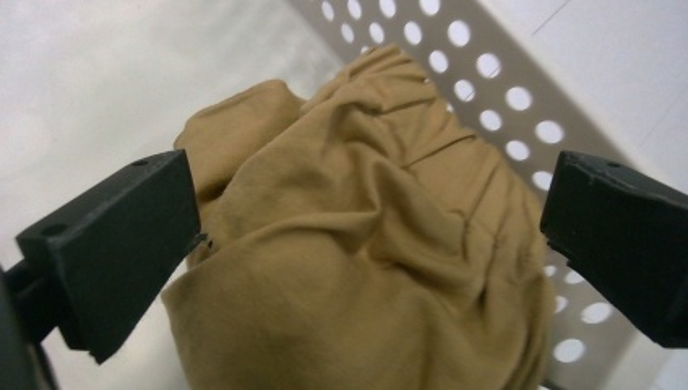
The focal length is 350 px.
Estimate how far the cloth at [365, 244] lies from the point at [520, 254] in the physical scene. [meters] Roughly 0.049 meters
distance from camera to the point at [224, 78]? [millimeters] Roughly 176 millimeters
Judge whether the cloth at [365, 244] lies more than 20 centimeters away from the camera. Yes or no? No
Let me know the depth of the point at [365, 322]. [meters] Roughly 0.089 meters
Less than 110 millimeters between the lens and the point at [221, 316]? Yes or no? Yes
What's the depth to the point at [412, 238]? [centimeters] Roughly 9.8 centimeters
